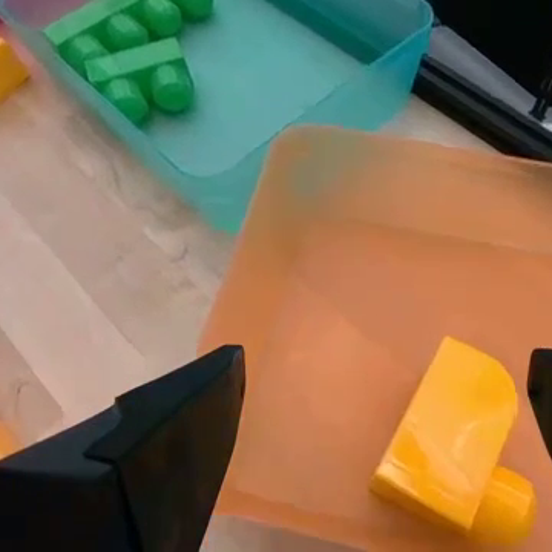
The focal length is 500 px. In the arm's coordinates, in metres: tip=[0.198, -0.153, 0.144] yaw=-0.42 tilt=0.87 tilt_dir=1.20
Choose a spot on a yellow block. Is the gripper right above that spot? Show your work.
Yellow block: pixel (437, 476)
Going straight down, the gripper lands at: (386, 442)
Error right in the picture ≈ 0.017 m
Error up in the picture ≈ -0.012 m
Picture right, in the arm's axes = (cos(yaw), sin(yaw)) = (cos(-0.42), sin(-0.42)) = (0.913, -0.408)
Picture up, in the arm's axes = (-sin(yaw), cos(yaw)) = (0.408, 0.913)
Move = error right * picture right + error up * picture up = 0.017 * (0.913, -0.408) + (-0.012) * (0.408, 0.913) = (0.011, -0.018) m
Goal = tip + move = (0.198, -0.153) + (0.011, -0.018) = (0.209, -0.171) m
Length of the move = sqrt(0.011^2 + (-0.018)^2) = 0.021 m
Lined up (within 0.02 m)? 0.021 >= 0.02, so no
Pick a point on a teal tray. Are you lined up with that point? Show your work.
Teal tray: pixel (301, 62)
Going straight down, the gripper lands at: (386, 442)
Error right in the picture ≈ -0.054 m
Error up in the picture ≈ 0.285 m
Picture right, in the arm's axes = (cos(yaw), sin(yaw)) = (cos(-0.42), sin(-0.42)) = (0.913, -0.408)
Picture up, in the arm's axes = (-sin(yaw), cos(yaw)) = (0.408, 0.913)
Move = error right * picture right + error up * picture up = -0.054 * (0.913, -0.408) + 0.285 * (0.408, 0.913) = (0.067, 0.282) m
Goal = tip + move = (0.198, -0.153) + (0.067, 0.282) = (0.265, 0.129) m
Length of the move = sqrt(0.067^2 + 0.282^2) = 0.290 m
Lined up (within 0.02 m)? 0.290 >= 0.02, so no
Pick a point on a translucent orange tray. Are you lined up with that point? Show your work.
Translucent orange tray: pixel (420, 243)
Going straight down, the gripper lands at: (386, 442)
Error right in the picture ≈ 0.026 m
Error up in the picture ≈ 0.129 m
Picture right, in the arm's axes = (cos(yaw), sin(yaw)) = (cos(-0.42), sin(-0.42)) = (0.913, -0.408)
Picture up, in the arm's axes = (-sin(yaw), cos(yaw)) = (0.408, 0.913)
Move = error right * picture right + error up * picture up = 0.026 * (0.913, -0.408) + 0.129 * (0.408, 0.913) = (0.076, 0.107) m
Goal = tip + move = (0.198, -0.153) + (0.076, 0.107) = (0.274, -0.046) m
Length of the move = sqrt(0.076^2 + 0.107^2) = 0.131 m
Lined up (within 0.02 m)? 0.131 >= 0.02, so no
